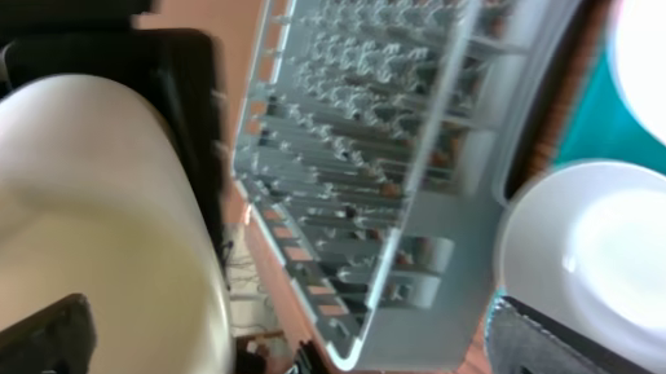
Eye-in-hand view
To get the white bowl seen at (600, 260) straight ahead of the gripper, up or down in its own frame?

down

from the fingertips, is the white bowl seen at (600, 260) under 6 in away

no

